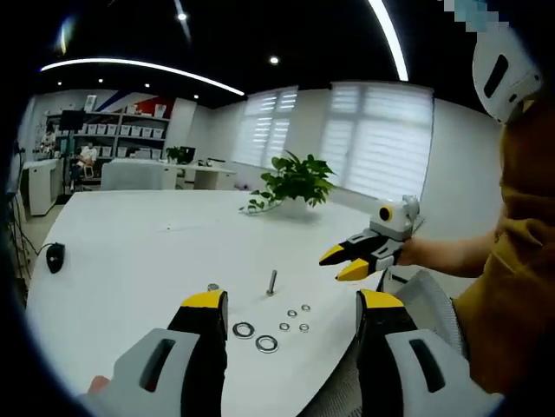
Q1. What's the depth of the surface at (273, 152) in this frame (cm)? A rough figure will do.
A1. roughly 369 centimeters

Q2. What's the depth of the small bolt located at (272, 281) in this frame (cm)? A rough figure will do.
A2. roughly 37 centimeters

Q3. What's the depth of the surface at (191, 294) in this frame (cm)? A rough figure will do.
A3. roughly 30 centimeters

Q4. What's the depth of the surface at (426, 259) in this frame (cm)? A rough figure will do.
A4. roughly 28 centimeters

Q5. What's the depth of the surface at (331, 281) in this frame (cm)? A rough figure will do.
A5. roughly 48 centimeters

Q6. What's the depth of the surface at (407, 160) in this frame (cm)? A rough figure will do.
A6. roughly 217 centimeters

